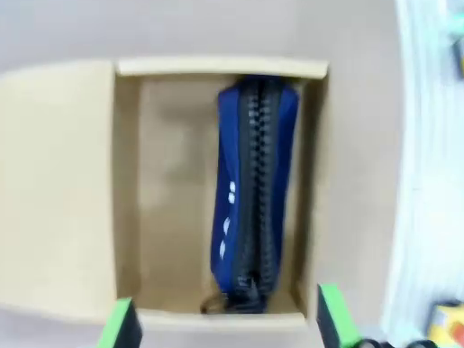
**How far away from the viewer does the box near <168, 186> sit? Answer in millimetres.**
approx. 353 millimetres

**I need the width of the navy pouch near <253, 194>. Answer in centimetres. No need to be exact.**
approx. 6 centimetres

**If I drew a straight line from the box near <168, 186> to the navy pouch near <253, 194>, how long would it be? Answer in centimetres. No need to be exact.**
approx. 12 centimetres

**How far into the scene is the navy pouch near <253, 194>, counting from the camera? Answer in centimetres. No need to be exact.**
approx. 26 centimetres

